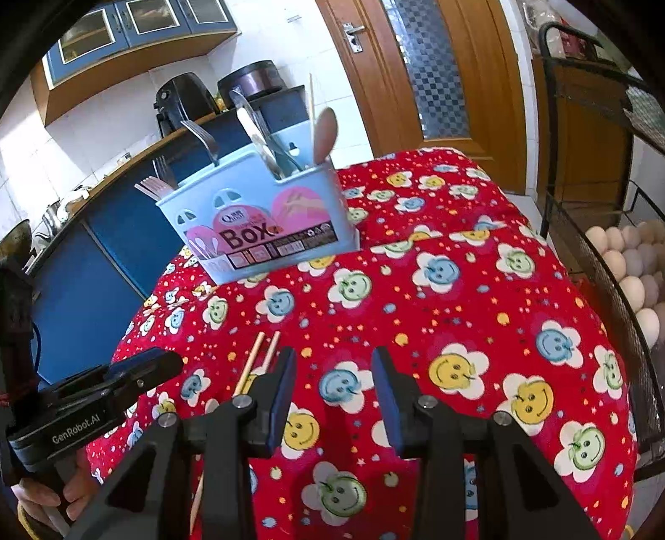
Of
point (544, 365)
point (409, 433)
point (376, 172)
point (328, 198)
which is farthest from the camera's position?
point (376, 172)

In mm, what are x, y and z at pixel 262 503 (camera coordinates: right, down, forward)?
(-45, 149, 110)

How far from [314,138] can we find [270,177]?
0.182ft

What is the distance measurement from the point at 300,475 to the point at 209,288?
27.1 cm

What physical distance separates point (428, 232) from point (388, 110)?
1.183 metres

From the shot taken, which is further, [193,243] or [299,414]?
[193,243]

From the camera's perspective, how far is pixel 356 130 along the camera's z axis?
1.292m

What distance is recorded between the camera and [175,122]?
2.640 feet

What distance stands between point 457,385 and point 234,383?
0.556 ft

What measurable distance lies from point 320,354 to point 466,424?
13.3 centimetres

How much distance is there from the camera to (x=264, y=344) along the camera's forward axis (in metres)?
0.211

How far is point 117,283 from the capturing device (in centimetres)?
50.6

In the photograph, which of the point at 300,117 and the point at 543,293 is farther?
the point at 300,117

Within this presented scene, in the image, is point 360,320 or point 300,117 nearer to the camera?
point 360,320

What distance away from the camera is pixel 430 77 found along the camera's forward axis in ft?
3.021

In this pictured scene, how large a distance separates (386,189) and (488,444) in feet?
1.149

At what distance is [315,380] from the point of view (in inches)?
6.74

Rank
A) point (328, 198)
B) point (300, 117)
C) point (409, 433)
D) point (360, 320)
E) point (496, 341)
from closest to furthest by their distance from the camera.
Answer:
1. point (409, 433)
2. point (496, 341)
3. point (360, 320)
4. point (328, 198)
5. point (300, 117)

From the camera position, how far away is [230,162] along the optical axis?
0.196 m

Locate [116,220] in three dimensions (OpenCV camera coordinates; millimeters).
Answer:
(-564, -143, 490)

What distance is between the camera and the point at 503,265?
18.2 cm

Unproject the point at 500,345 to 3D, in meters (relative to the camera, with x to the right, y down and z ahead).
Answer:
(0.108, 0.047, 0.134)

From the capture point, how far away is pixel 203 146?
72.3 centimetres
